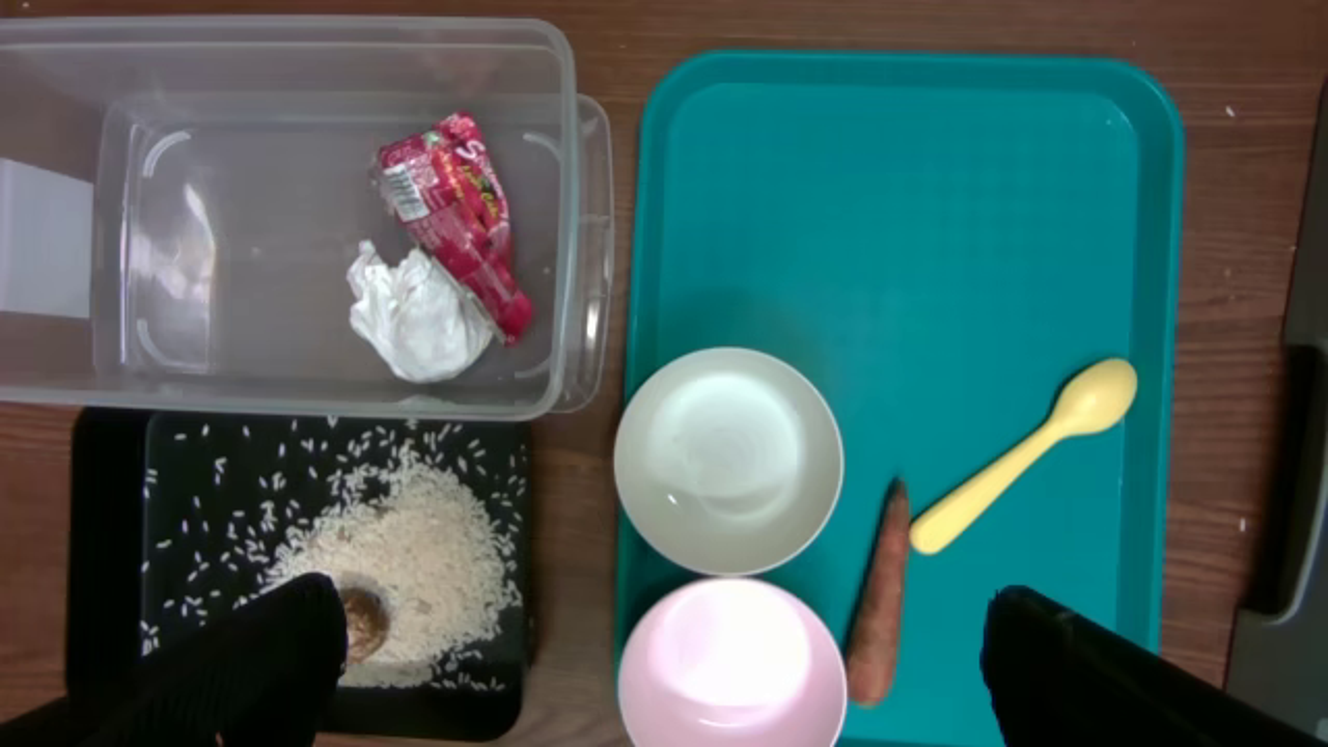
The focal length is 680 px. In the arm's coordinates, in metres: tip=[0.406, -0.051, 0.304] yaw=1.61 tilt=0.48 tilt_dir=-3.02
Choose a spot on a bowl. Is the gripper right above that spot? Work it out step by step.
Bowl: pixel (731, 447)
Spot straight below the gripper: (686, 445)
Error right in the picture ≈ 0.026 m
Error up in the picture ≈ -0.001 m
Picture right, in the arm's axes = (cos(yaw), sin(yaw)) = (cos(1.61), sin(1.61)) = (-0.039, 0.999)
Picture up, in the arm's axes = (-sin(yaw), cos(yaw)) = (-0.999, -0.039)
Move = error right × picture right + error up × picture up = 0.026 × (-0.039, 0.999) + (-0.001) × (-0.999, -0.039) = (0.000, 0.026) m
Target = tip + move = (0.406, -0.051) + (0.000, 0.026) = (0.406, -0.025) m
Distance to move = √(0.000² + 0.026²) = 0.026 m
Lined up (within 0.02 m)? 0.026 ≥ 0.02, so no
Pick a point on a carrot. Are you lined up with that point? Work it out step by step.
Carrot: pixel (874, 644)
Spot straight below the gripper: (686, 445)
Error right in the picture ≈ 0.105 m
Error up in the picture ≈ -0.108 m
Picture right, in the arm's axes = (cos(yaw), sin(yaw)) = (cos(1.61), sin(1.61)) = (-0.039, 0.999)
Picture up, in the arm's axes = (-sin(yaw), cos(yaw)) = (-0.999, -0.039)
Move = error right × picture right + error up × picture up = 0.105 × (-0.039, 0.999) + (-0.108) × (-0.999, -0.039) = (0.104, 0.109) m
Target = tip + move = (0.406, -0.051) + (0.104, 0.109) = (0.510, 0.058) m
Distance to move = √(0.104² + 0.109²) = 0.151 m
Lined up (within 0.02 m)? 0.151 ≥ 0.02, so no
